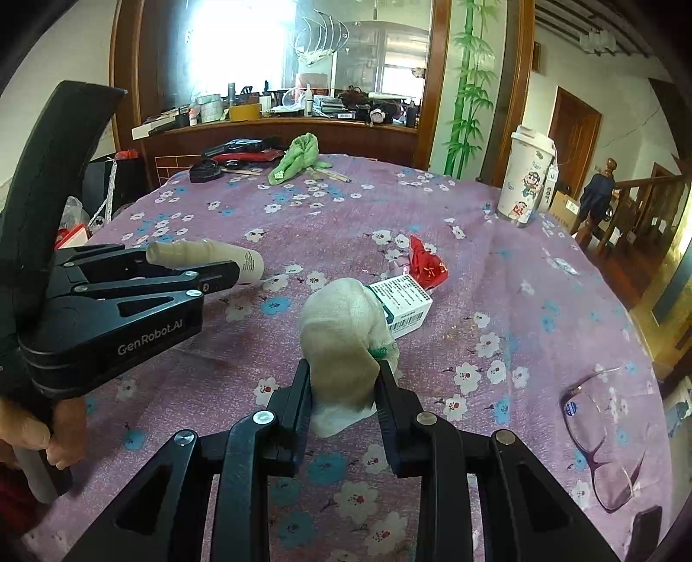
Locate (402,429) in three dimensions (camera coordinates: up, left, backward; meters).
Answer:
(-0.040, -0.019, -0.073)

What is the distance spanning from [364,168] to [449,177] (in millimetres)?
212

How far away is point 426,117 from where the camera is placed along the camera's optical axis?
59.4 centimetres

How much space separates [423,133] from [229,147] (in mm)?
523

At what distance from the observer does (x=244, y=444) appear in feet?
0.20

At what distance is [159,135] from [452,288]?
121.8cm

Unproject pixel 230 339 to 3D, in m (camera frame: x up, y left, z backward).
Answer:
(-0.032, 0.085, -0.191)

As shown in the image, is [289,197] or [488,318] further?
[289,197]

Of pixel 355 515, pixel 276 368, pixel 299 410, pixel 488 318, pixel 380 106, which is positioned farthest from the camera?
pixel 380 106

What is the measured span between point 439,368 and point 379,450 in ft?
0.25

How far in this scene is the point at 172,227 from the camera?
0.31 m

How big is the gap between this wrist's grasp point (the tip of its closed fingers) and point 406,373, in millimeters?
70

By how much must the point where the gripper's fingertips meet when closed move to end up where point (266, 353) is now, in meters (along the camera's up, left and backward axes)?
(-0.004, 0.055, -0.055)

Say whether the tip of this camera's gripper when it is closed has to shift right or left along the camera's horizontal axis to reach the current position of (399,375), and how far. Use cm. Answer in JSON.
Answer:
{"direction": "right", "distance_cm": 4.0}

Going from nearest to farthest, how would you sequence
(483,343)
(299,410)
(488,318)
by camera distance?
(299,410) < (483,343) < (488,318)

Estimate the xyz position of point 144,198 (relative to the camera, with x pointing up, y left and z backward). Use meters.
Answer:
(0.193, 0.381, -0.381)

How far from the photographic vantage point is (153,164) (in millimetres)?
882

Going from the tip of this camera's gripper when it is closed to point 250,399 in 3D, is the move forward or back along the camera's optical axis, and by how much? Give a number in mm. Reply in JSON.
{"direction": "forward", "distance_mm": 28}

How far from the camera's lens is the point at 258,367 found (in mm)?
175

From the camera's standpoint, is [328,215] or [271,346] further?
[328,215]

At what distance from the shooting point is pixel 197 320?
0.350ft

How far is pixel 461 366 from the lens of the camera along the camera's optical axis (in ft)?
0.61

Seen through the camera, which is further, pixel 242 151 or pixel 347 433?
pixel 242 151

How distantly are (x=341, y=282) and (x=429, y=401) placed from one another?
0.360ft

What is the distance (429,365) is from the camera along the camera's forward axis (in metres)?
0.18

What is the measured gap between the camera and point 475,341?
203 millimetres

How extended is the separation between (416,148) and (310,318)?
2.468 feet
